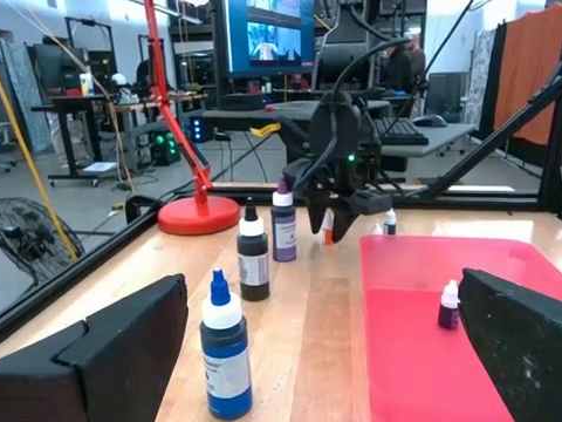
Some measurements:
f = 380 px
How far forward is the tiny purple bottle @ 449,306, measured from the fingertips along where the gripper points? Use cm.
Looks like 23.3 centimetres.
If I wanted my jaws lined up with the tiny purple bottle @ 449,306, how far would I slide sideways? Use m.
Roughly 0.155 metres right.
